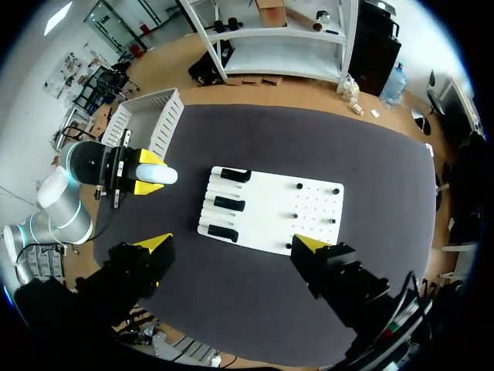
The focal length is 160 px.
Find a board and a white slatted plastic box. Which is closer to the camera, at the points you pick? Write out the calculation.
Board: at (270, 217), depth ≈ 31.7 cm
White slatted plastic box: at (143, 124), depth ≈ 52.0 cm
Depths: 31.7 < 52.0
Closer: board
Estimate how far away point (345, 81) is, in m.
0.969
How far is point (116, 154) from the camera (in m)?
0.209
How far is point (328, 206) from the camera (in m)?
0.290
